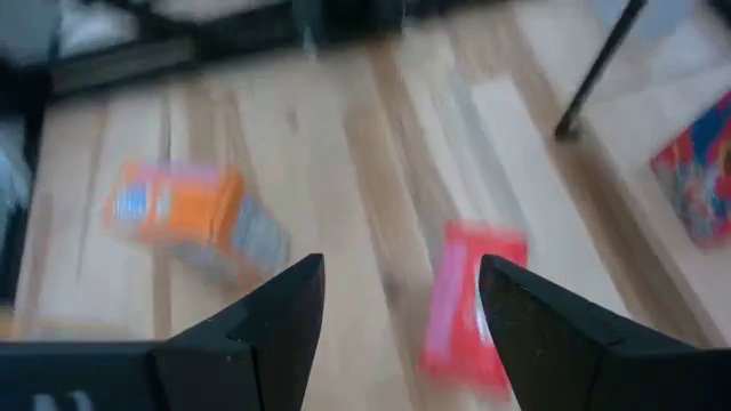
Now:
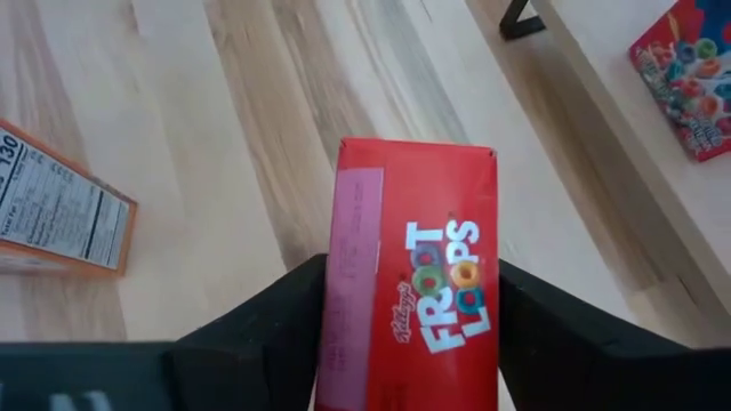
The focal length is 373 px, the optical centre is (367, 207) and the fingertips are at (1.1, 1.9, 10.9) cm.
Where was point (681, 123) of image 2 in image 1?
[687, 219]
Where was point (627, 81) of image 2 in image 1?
[647, 184]
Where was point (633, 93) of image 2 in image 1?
[651, 193]
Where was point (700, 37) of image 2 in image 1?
[693, 161]
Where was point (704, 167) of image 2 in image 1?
[706, 254]
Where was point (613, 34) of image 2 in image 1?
[638, 147]
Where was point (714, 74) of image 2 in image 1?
[704, 189]
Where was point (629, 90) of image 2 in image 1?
[649, 191]
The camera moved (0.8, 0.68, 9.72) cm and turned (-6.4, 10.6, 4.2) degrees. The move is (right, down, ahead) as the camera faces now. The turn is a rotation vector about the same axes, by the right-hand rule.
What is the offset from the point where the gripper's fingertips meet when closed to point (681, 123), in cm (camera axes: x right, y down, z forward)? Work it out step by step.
In image 1: (687, 219)
Lens distortion: small
With the camera's turn undone = (687, 219) rotated by (6.4, -10.6, -4.2) degrees = (583, 160)
Shift in x = 583 − 681 = -98 px
Pixels from centre = 583 − 367 = 216 px
Depth = (focal length × move right − pixels from centre × move ahead) ÷ shift = (373 × 0.8 − 216 × 9.72) ÷ (-98) = (298.4 − 2099.52) ÷ (-98) = -1801.12 ÷ (-98) = 18.4 cm
Right of the camera ≈ 15.7 cm
Down from the camera ≈ -4.2 cm
Offset = (right, down, depth) − fingertips = (15.7, -4.2, 18.4) − (1.1, 1.9, 10.9) = (14.6, -6.1, 7.5) cm
Between the fingers? no
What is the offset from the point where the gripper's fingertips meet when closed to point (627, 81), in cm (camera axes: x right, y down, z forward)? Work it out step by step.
In image 1: (647, 184)
Lens distortion: small
With the camera's turn undone = (647, 184) rotated by (6.4, -10.6, -4.2) degrees = (551, 130)
Shift in x = 551 − 627 = -76 px
Pixels from centre = 551 − 367 = 184 px
Depth = (focal length × move right − pixels from centre × move ahead) ÷ shift = (373 × 0.8 − 184 × 9.72) ÷ (-76) = (298.4 − 1788.48) ÷ (-76) = -1490.08 ÷ (-76) = 19.6 cm
Right of the camera ≈ 13.9 cm
Down from the camera ≈ -6.7 cm
Offset = (right, down, depth) − fingertips = (13.9, -6.7, 19.6) − (1.1, 1.9, 10.9) = (12.8, -8.6, 8.7) cm
Between the fingers? no
